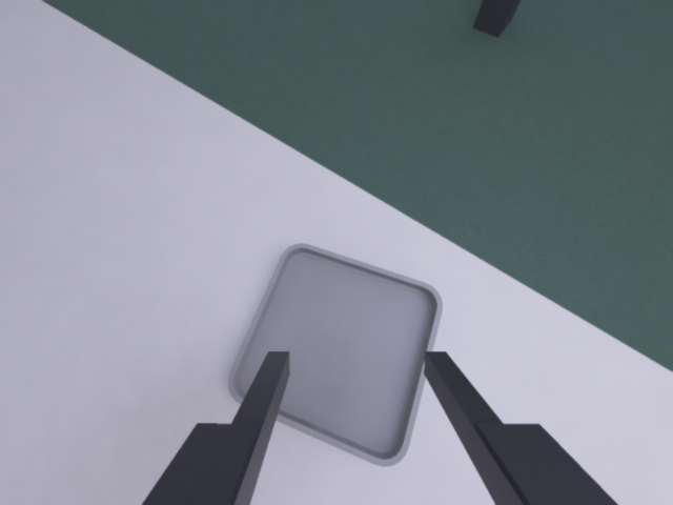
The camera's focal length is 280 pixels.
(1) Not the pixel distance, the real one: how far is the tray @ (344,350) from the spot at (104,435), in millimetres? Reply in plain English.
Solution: Somewhere around 272 mm.
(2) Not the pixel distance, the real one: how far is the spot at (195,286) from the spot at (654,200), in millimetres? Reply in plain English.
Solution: Somewhere around 1842 mm.
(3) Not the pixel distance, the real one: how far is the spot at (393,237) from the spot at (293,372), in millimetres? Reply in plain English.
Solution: Somewhere around 198 mm.
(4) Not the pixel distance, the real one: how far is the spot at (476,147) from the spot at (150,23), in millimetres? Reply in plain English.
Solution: Somewhere around 2189 mm.
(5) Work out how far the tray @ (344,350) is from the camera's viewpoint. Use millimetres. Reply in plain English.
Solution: It's roughly 312 mm from the lens.
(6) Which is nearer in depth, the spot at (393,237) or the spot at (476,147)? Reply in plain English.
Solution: The spot at (393,237) is closer to the camera.
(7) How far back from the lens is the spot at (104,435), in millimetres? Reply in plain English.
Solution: The camera is 302 mm from the spot at (104,435).
